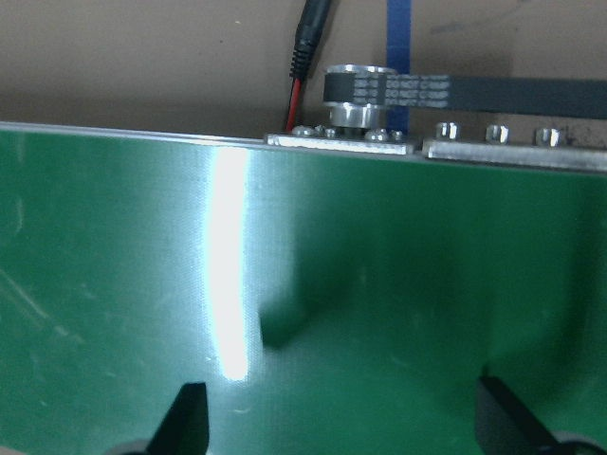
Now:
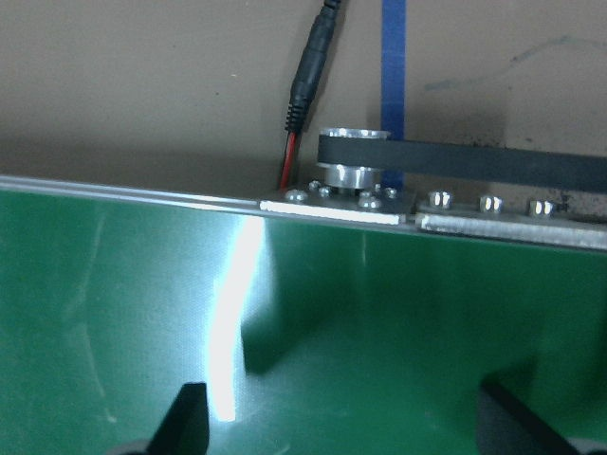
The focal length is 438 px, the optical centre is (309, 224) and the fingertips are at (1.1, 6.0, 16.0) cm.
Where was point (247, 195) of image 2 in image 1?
[253, 135]
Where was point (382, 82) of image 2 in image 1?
[388, 27]
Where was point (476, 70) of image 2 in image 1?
[483, 12]
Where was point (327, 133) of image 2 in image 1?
[334, 70]
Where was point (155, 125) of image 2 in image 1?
[157, 75]
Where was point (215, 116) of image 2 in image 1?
[220, 65]
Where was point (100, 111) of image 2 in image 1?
[101, 62]
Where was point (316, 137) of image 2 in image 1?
[321, 81]
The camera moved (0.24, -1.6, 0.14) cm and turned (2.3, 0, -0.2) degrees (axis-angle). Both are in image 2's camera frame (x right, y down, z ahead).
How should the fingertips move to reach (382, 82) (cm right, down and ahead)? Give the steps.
Match in image 1: (388, 27)
Lens distortion: small
Without the rotation = (388, 27) rotated by (-2.3, 0, 0.2) degrees = (387, 48)
Shift in y = 48 - 82 = -34 px
Pixels from centre = 48 - 224 = -176 px
Depth = (focal length * move down - pixels from centre * move ahead) / shift = (438 * (-1.6) - (-176) * 0.14) / (-34) = (-700.8 - (-24.64)) / (-34) = -676.16 / (-34) = 19.9 cm
Right of the camera = (x - centre x) * depth / focal length = (382 - 309) * 19.9 / 438 = 3.3 cm
Down from the camera = (y - centre y) * depth / focal length = (82 - 224) * 19.9 / 438 = -6.5 cm
From the fingertips = (right, down, depth) - fingertips = (3.3, -6.5, 19.9) - (1.1, 6.0, 16.0) = (2.2, -12.5, 3.9) cm
Would closing now pinch that exact spot? no
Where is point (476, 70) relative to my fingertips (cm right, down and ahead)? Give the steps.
Match in image 1: (483, 12)
Lens distortion: small
Without the rotation = (483, 12) rotated by (-2.3, 0, 0.2) degrees = (481, 34)
Shift in y = 34 - 70 = -36 px
Pixels from centre = 34 - 224 = -190 px
Depth = (focal length * move down - pixels from centre * move ahead) / shift = (438 * (-1.6) - (-190) * 0.14) / (-36) = (-700.8 - (-26.6)) / (-36) = -674.2 / (-36) = 18.7 cm
Right of the camera = (x - centre x) * depth / focal length = (476 - 309) * 18.7 / 438 = 7.1 cm
Down from the camera = (y - centre y) * depth / focal length = (70 - 224) * 18.7 / 438 = -6.6 cm
From the fingertips = (right, down, depth) - fingertips = (7.1, -6.6, 18.7) - (1.1, 6.0, 16.0) = (6.0, -12.6, 2.7) cm
Would closing now pinch that exact spot? no
